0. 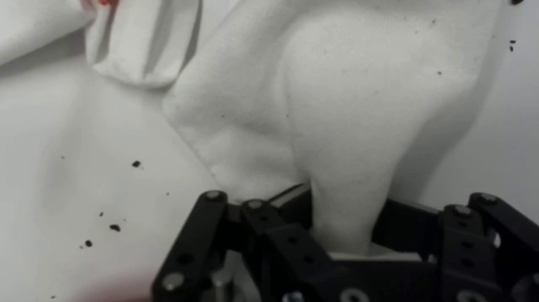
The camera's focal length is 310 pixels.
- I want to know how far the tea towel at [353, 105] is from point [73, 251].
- 17.0 centimeters.
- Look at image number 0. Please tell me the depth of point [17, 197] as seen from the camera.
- 16.5 centimeters.
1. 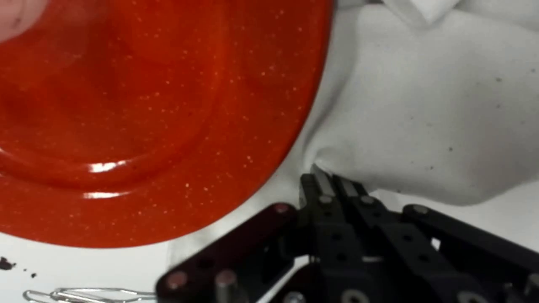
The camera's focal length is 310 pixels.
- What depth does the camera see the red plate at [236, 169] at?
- 15.6 centimeters.
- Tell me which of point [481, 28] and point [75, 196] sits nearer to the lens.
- Point [481, 28].
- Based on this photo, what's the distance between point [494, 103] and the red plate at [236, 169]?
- 12.1 centimeters.
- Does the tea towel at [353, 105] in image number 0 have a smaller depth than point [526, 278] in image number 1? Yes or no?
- No.
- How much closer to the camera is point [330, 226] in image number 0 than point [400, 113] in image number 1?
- 3.7 centimeters.
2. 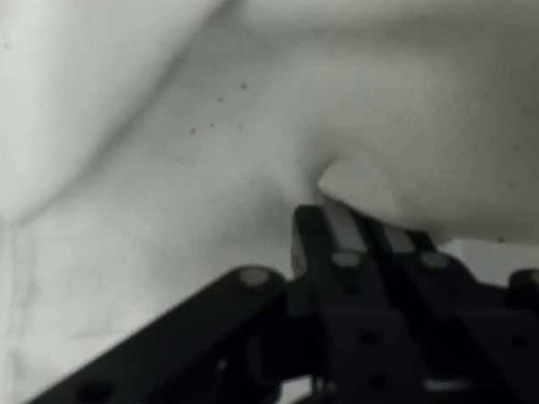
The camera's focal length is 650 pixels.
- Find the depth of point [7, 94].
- 13.7 centimeters.
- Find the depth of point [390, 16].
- 13.0 centimeters.
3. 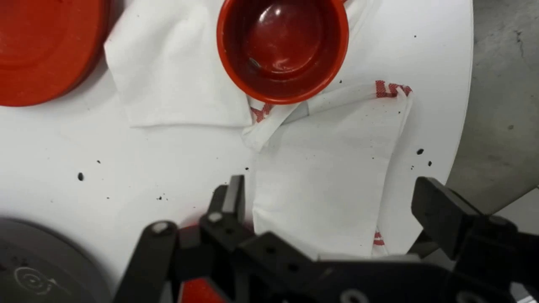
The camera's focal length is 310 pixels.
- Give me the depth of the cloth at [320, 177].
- 35.5 centimeters.
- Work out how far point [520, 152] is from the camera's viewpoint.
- 110.5 centimeters.
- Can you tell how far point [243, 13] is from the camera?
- 26.6 centimeters.
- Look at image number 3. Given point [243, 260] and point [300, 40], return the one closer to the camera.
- Point [243, 260].
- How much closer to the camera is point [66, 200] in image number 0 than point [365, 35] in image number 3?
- 13.1 centimeters.
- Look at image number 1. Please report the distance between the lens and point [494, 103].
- 13.6 centimeters.
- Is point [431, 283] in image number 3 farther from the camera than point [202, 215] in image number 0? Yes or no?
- No.
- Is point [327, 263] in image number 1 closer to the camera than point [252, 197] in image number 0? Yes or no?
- Yes.
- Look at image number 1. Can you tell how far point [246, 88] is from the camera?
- 13.8 centimeters.
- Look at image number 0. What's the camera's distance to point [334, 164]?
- 14.5 centimeters.
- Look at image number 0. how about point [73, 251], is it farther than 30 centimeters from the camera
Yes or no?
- No.
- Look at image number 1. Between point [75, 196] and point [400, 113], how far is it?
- 18.4 centimeters.
